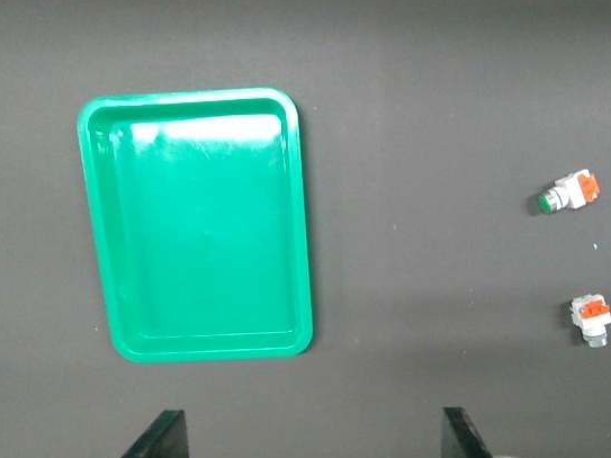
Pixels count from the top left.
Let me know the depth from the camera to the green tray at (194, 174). 55.0 centimeters
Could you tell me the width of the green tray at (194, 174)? 26.1 centimeters
